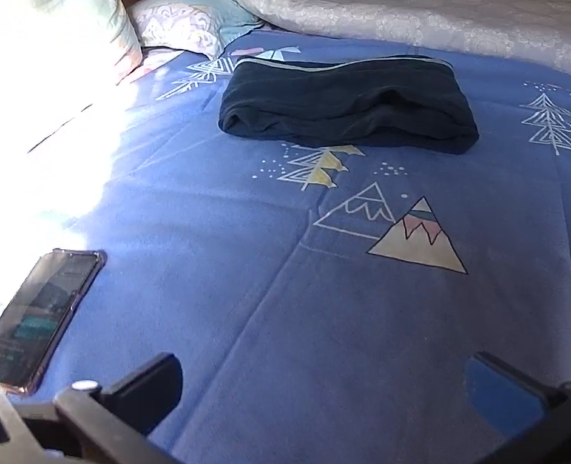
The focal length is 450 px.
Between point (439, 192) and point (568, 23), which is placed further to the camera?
point (568, 23)

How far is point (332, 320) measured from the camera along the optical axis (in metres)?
0.33

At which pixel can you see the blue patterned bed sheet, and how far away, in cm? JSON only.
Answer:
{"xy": [440, 321], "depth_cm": 32.0}

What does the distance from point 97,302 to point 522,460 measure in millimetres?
364

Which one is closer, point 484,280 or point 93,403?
point 93,403

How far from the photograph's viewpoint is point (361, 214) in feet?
1.41

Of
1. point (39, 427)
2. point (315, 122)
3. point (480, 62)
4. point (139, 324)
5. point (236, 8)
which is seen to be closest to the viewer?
point (39, 427)

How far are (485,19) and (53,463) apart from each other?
40.04 inches

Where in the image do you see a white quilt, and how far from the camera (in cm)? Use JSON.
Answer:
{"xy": [471, 12], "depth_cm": 86.9}

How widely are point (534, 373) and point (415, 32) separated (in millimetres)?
766

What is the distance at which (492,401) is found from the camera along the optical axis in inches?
4.35

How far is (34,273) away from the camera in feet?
1.29

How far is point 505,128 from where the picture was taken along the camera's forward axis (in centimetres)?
56.0

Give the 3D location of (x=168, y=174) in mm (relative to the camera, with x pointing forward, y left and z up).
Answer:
(517, 138, 67)

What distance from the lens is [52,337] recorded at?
0.33m

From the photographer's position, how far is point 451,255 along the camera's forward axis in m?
0.38

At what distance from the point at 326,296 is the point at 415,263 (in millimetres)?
85

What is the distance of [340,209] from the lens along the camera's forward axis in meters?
0.44

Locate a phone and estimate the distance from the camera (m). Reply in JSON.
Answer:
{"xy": [39, 317], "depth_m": 0.348}

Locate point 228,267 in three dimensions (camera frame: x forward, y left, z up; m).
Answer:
(0.387, 0.049, -0.030)

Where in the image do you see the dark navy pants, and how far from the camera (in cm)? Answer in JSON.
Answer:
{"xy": [349, 104], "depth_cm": 53.4}
